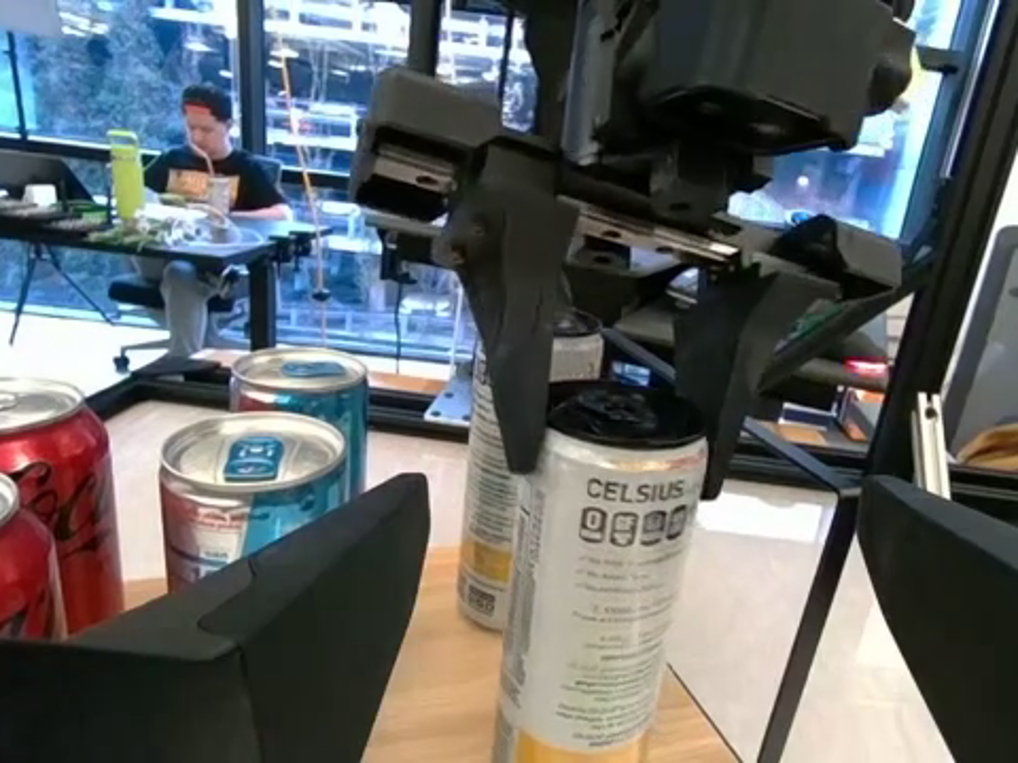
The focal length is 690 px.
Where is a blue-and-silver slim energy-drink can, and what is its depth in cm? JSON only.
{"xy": [249, 475], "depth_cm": 19.5}
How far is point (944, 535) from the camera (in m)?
0.082
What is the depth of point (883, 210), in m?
3.387
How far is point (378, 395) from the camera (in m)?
0.705
